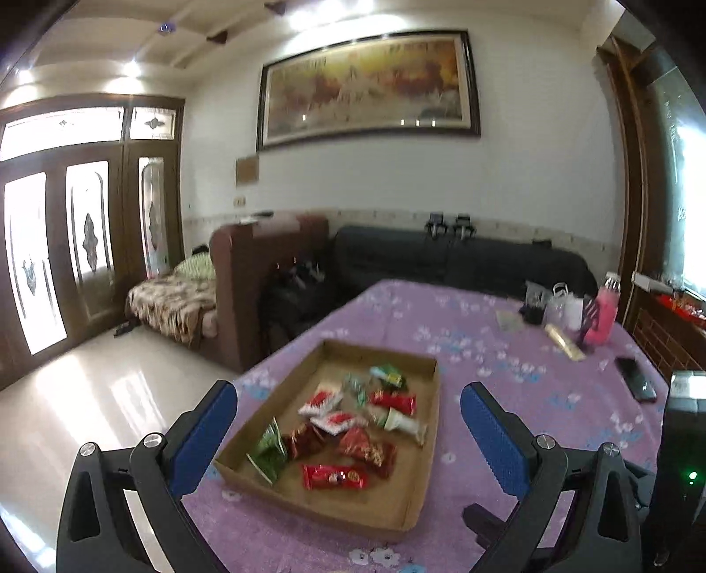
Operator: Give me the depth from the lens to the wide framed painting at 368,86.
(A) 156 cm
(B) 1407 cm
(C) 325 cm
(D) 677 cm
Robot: A
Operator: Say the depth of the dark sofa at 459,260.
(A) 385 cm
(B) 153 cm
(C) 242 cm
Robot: B
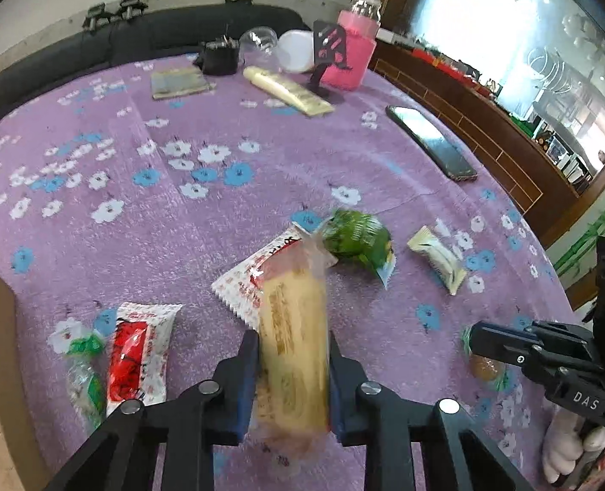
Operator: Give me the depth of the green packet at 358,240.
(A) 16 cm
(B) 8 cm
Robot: A
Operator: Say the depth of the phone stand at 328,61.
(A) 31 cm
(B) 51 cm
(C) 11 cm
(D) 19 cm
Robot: A
